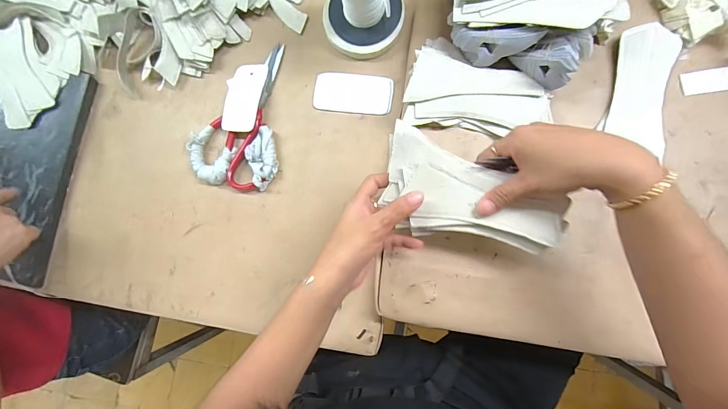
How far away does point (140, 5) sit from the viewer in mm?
461

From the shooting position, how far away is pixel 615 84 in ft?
1.298

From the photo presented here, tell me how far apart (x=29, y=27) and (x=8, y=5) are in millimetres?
45

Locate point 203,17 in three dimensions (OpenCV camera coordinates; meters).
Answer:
(-0.224, -0.262, 0.467)

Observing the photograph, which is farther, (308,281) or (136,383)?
(136,383)

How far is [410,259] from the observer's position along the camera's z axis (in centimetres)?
40.2

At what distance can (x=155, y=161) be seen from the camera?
47.3 cm

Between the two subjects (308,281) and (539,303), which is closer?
(308,281)

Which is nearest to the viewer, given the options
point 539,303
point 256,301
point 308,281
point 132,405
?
point 308,281

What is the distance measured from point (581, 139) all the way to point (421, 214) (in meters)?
0.149

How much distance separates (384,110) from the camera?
459mm

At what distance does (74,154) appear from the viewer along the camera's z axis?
1.573ft

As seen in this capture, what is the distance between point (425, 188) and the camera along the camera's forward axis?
1.082 ft

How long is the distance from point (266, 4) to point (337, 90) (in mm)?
166

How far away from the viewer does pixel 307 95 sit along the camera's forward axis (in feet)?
1.553

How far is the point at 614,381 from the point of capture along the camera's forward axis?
1.008m

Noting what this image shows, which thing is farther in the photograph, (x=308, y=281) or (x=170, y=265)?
(x=170, y=265)

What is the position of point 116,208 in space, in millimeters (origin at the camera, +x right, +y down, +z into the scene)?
(-349, 6, 469)

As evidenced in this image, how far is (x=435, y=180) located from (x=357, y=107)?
0.631 feet

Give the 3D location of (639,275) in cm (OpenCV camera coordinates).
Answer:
(22.5, 5.8, 27.2)

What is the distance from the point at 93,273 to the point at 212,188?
0.210 m

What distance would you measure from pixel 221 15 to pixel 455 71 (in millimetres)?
334

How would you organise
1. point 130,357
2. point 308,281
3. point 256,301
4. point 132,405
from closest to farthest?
point 308,281
point 256,301
point 130,357
point 132,405
